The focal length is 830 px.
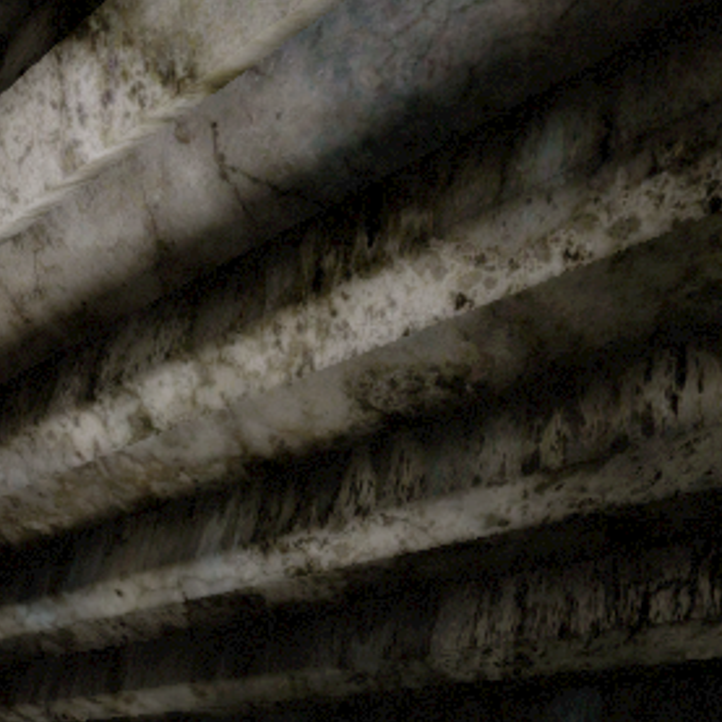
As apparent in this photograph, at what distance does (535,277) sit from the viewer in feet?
4.60

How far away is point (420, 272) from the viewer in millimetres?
1433

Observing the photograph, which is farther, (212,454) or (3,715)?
(3,715)

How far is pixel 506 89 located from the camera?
4.65 feet

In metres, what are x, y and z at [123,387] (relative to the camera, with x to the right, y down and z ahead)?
(-0.50, 0.06, 1.72)

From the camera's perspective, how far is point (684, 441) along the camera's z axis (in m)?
1.54

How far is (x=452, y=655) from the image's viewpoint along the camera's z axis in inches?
82.3

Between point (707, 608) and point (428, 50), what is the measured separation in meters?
1.24

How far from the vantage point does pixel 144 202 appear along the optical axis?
5.39 feet

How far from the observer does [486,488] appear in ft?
5.59

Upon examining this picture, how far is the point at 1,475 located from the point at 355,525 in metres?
0.91

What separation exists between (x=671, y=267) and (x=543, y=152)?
14.0 inches

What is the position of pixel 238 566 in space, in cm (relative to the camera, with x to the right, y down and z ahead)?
(-31, 52, 204)

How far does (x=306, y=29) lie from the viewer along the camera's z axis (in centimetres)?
141

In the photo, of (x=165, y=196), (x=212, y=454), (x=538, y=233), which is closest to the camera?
(x=538, y=233)

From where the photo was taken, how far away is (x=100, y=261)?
5.73 feet

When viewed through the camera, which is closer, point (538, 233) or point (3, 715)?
point (538, 233)

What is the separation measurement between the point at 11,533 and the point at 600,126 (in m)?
2.00

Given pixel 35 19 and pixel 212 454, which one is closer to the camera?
pixel 35 19

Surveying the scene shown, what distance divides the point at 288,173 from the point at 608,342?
2.16 ft

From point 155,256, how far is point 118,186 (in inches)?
6.0

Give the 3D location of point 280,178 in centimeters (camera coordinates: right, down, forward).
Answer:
(-15, -31, 157)

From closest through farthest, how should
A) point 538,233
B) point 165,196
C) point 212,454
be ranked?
point 538,233 → point 165,196 → point 212,454
